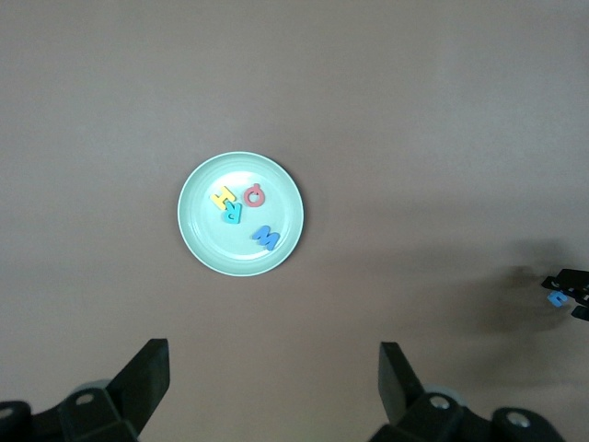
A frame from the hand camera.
What's the actual width across the mint green plate?
[a] 0.426m [b] 0.200m
[b]
